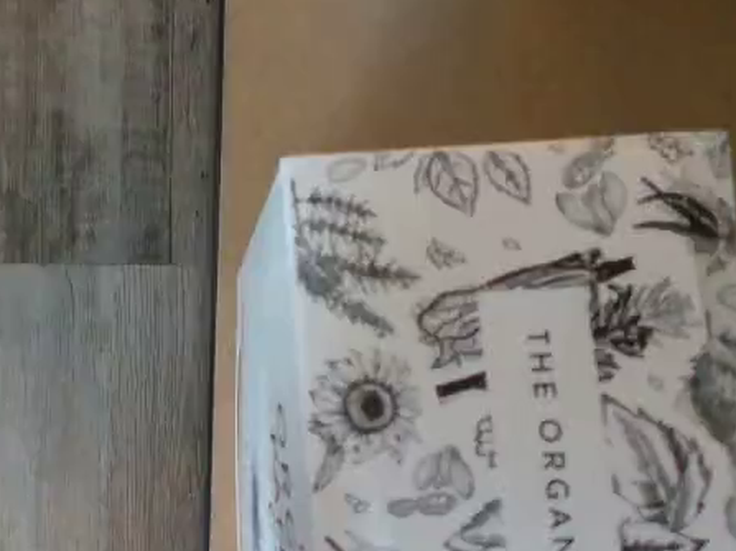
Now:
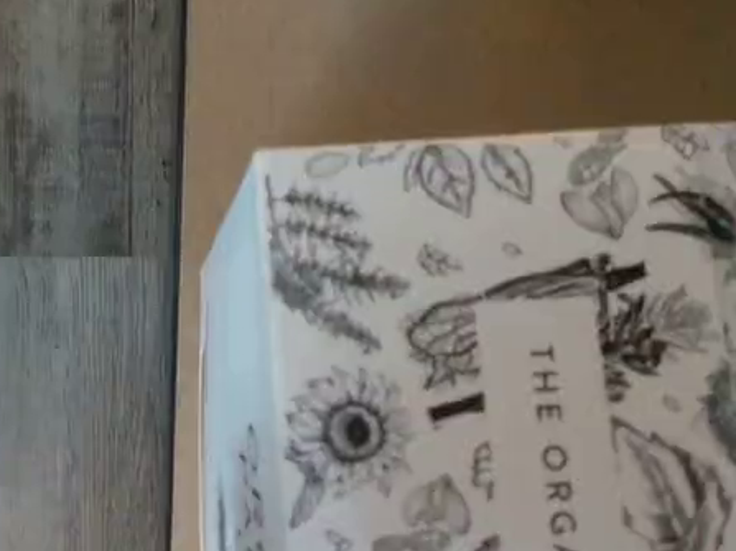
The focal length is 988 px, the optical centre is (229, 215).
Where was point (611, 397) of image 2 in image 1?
[601, 376]
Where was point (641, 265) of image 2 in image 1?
[629, 259]
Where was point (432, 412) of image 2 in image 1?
[439, 389]
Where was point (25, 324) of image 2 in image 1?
[70, 329]
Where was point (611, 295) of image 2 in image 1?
[601, 285]
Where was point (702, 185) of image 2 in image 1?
[685, 186]
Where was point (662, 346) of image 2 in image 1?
[648, 331]
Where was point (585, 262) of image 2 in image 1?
[577, 256]
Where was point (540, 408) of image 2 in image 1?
[537, 386]
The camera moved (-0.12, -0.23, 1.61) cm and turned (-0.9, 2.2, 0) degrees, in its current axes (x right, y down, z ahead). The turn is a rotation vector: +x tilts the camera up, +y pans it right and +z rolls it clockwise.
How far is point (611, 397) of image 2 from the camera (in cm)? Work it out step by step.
Same point in image 1: (601, 376)
Lens distortion: small
With the camera's turn undone = (601, 376) rotated by (0.9, -2.2, 0) degrees = (557, 358)
Disparity in x = 557 − 611 = -54 px
Pixels from centre = 557 − 229 = 328 px
Depth = (focal length × move right − pixels from centre × move ahead) ÷ disparity = (988 × (-0.12) − 328 × 1.61) ÷ (-54) = (-118.56 − 528.08) ÷ (-54) = -646.64 ÷ (-54) = 12.0 cm
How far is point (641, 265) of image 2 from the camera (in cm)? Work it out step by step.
Same point in image 1: (629, 259)
Lens distortion: small
With the camera's turn undone = (629, 259) rotated by (0.9, -2.2, 0) degrees = (585, 243)
Disparity in x = 585 − 641 = -56 px
Pixels from centre = 585 − 229 = 356 px
Depth = (focal length × move right − pixels from centre × move ahead) ÷ disparity = (988 × (-0.12) − 356 × 1.61) ÷ (-56) = (-118.56 − 573.16) ÷ (-56) = -691.72 ÷ (-56) = 12.4 cm
